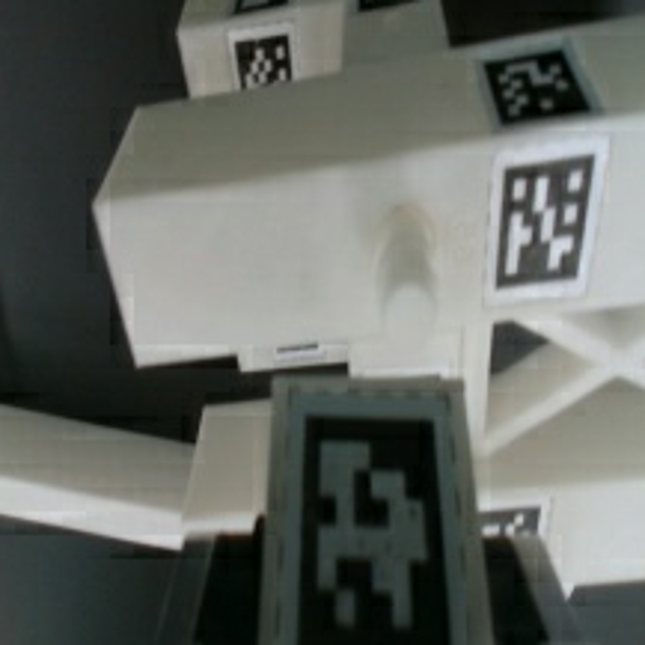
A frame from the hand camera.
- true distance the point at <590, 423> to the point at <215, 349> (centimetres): 12
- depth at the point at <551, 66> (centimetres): 11
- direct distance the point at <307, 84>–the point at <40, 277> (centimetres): 20
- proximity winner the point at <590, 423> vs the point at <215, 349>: point at <215, 349>
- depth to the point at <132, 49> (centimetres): 20
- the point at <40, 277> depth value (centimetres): 25
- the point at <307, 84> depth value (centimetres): 12
